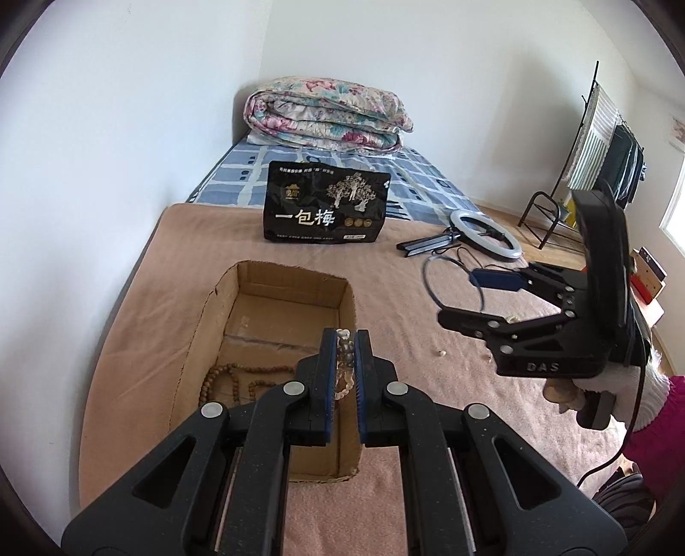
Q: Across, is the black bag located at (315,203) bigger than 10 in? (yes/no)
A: no
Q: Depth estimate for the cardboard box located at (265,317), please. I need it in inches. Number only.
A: 13.8
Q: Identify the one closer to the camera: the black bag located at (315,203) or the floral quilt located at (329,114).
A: black bag
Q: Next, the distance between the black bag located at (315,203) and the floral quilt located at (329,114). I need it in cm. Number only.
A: 73.9
